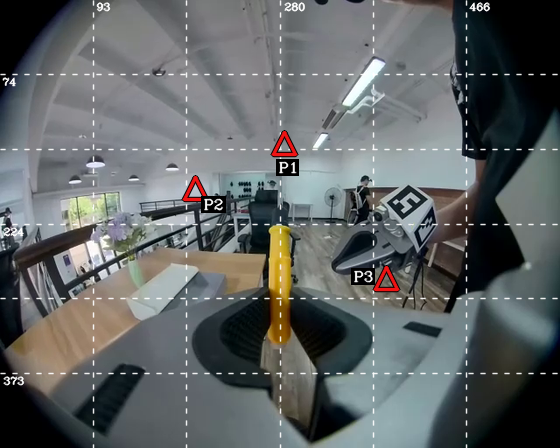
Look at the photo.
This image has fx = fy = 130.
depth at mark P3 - 157 centimeters
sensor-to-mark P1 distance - 486 centimeters
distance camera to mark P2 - 504 centimeters
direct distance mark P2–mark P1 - 420 centimeters
